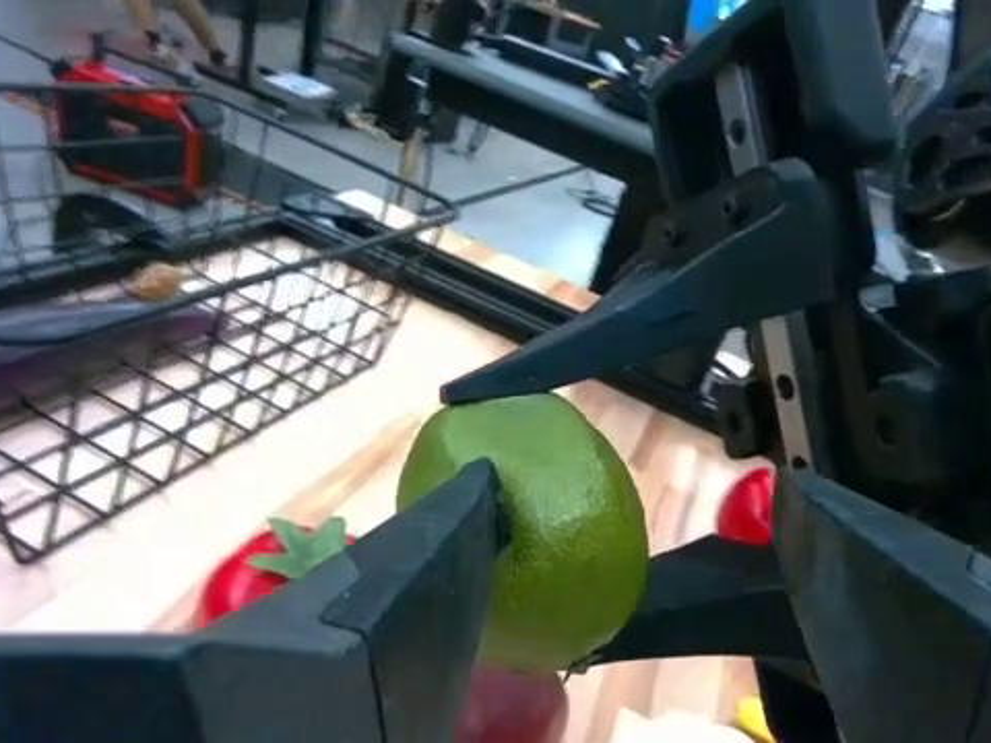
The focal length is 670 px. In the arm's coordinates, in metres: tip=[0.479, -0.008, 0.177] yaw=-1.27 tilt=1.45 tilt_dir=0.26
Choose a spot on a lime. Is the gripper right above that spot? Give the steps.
Lime: pixel (537, 514)
Going straight down, the gripper lands at: (629, 510)
Offset right in the picture ≈ -0.014 m
Offset up in the picture ≈ -0.005 m
Picture right, in the arm's axes = (cos(yaw), sin(yaw)) = (cos(-1.27), sin(-1.27)) = (0.296, -0.955)
Picture up, in the arm's axes = (-sin(yaw), cos(yaw)) = (0.955, 0.296)
Move = offset right × picture right + offset up × picture up = -0.014 × (0.296, -0.955) + (-0.005) × (0.955, 0.296) = (-0.009, 0.012) m
Target = tip + move = (0.479, -0.008) + (-0.009, 0.012) = (0.470, 0.004) m
Distance to move = √((-0.009)² + 0.012²) = 0.015 m
Lined up (within 0.02 m)? 0.015 < 0.02, so yes
